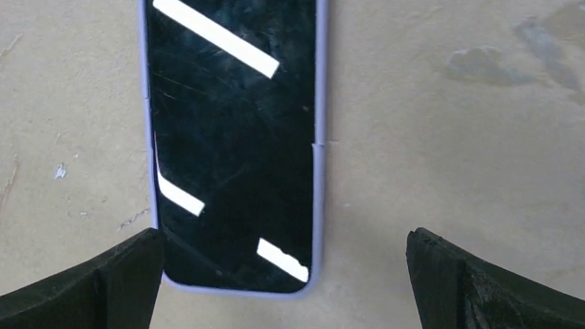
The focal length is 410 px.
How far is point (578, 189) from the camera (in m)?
0.162
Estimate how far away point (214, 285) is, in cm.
18.7
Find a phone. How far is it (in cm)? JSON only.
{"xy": [235, 121], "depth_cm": 17.0}
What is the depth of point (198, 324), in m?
0.206
